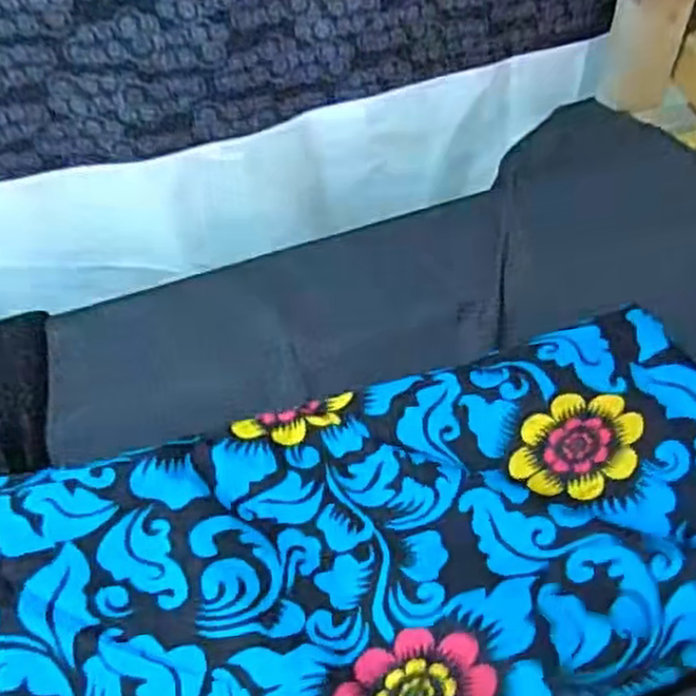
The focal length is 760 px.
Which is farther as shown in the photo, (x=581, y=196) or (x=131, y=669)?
(x=581, y=196)

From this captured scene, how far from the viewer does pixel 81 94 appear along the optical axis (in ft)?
2.294

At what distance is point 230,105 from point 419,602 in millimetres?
501

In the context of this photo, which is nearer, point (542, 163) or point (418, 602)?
point (418, 602)

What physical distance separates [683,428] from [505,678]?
20.2 cm

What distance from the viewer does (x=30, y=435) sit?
0.541 metres

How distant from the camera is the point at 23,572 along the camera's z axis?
0.410 metres

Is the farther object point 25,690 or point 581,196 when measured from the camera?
point 581,196

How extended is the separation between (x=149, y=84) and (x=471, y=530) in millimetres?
478

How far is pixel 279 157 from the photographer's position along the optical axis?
80.8 cm

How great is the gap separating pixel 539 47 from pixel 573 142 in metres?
0.170

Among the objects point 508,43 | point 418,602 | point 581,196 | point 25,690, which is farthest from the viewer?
point 508,43

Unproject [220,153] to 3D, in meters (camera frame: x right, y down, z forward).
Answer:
(-0.116, -0.178, 0.779)

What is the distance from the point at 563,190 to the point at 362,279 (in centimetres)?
18.4

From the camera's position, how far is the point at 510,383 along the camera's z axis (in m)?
0.507

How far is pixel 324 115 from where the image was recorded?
32.14 inches

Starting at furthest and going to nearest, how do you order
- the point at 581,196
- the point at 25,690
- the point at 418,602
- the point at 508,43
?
the point at 508,43 → the point at 581,196 → the point at 418,602 → the point at 25,690

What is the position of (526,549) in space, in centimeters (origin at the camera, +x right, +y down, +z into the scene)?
(10.8, 12.2, 43.5)

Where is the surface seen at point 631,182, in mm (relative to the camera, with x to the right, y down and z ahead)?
(236, -132, 636)

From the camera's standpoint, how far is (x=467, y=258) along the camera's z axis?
0.613 meters

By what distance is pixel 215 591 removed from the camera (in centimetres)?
42.0

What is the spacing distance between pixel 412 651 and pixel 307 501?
11.8cm

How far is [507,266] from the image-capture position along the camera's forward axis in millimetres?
606
